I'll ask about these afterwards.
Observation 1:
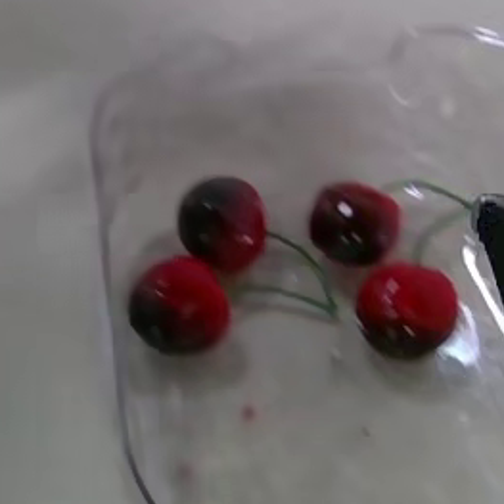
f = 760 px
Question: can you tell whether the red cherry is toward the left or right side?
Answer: Right.

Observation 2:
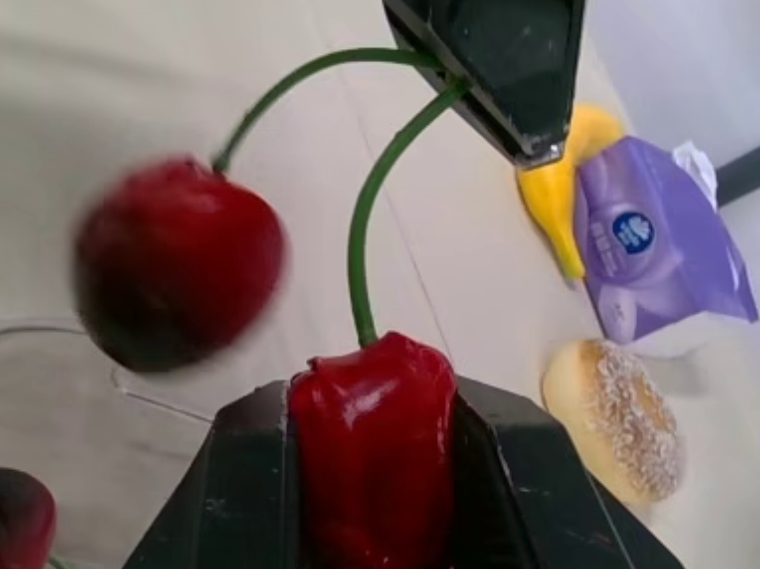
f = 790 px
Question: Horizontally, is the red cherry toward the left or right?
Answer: Left.

